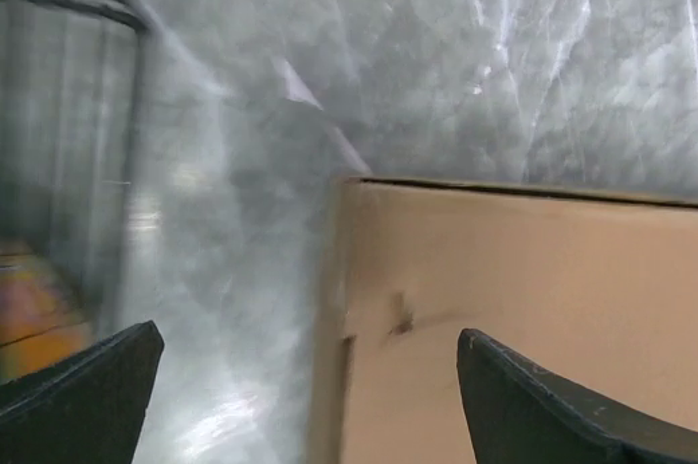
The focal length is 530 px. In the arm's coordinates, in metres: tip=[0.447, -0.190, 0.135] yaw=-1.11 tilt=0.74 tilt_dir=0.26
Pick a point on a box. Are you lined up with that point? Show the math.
Box: pixel (627, 294)
Where the gripper would land if lowered straight down: (274, 272)
Error right in the picture ≈ 0.150 m
Error up in the picture ≈ -0.003 m
Picture right, in the arm's axes = (cos(yaw), sin(yaw)) = (cos(-1.11), sin(-1.11)) = (0.445, -0.896)
Picture up, in the arm's axes = (-sin(yaw), cos(yaw)) = (0.896, 0.445)
Move = error right × picture right + error up × picture up = 0.150 × (0.445, -0.896) + (-0.003) × (0.896, 0.445) = (0.064, -0.136) m
Goal = tip + move = (0.447, -0.190) + (0.064, -0.136) = (0.511, -0.326) m
Distance to move = √(0.064² + (-0.136)²) = 0.150 m
Lined up (within 0.02 m)? 0.150 ≥ 0.02, so no
